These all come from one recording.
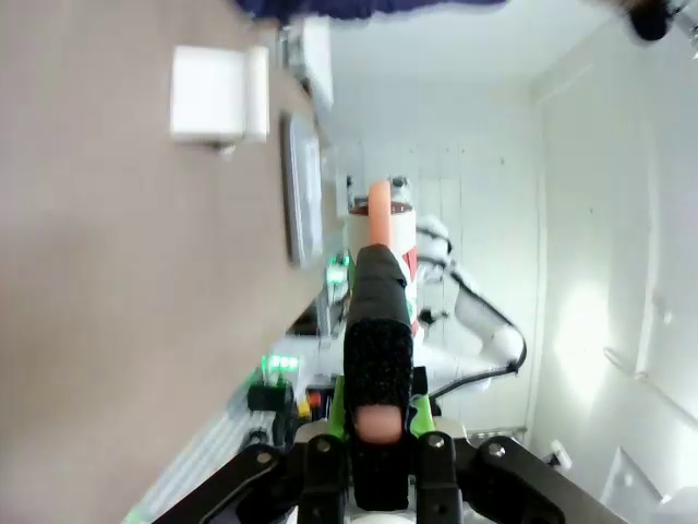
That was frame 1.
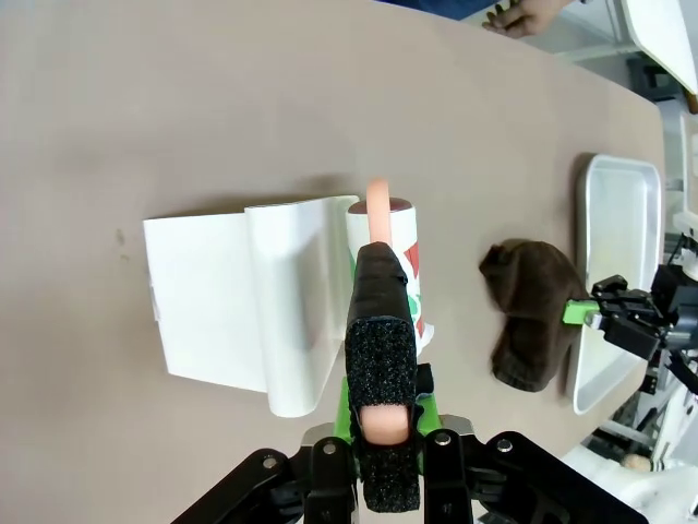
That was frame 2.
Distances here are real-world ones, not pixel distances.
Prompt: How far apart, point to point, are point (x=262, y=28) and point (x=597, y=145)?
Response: 0.47 m

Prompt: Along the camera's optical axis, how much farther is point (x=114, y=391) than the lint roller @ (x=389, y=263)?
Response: 0.08 m

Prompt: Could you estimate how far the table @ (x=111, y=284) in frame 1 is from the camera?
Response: 0.28 m

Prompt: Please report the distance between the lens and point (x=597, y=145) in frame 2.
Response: 0.46 m

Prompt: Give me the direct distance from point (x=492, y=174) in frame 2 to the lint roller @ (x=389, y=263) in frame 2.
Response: 0.26 m

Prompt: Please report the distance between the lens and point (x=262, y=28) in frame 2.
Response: 0.24 m

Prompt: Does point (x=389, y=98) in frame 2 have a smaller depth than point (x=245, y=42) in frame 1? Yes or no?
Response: yes

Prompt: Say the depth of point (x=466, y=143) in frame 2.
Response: 0.34 m

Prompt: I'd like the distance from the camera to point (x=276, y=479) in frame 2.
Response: 0.09 m

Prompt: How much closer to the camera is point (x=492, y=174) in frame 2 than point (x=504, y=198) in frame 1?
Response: 3.46 m

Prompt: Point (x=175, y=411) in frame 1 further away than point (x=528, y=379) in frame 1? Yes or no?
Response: no

